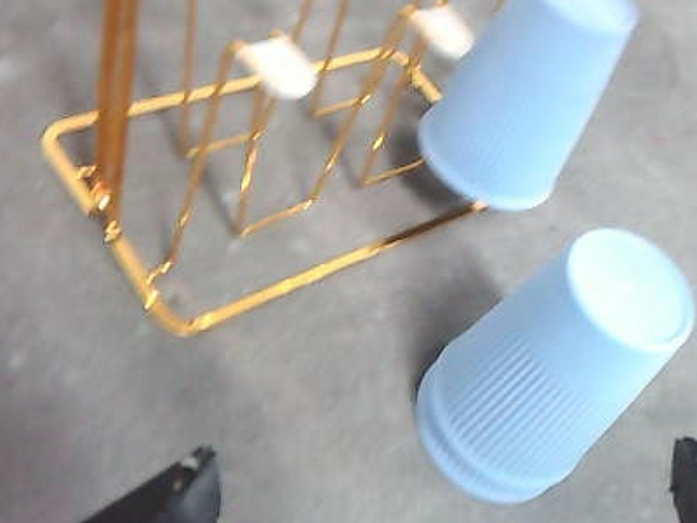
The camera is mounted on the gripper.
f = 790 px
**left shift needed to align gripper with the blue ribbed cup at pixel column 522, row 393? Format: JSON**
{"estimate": false}

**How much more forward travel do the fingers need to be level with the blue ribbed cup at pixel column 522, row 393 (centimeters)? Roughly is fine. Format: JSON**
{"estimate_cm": 18}

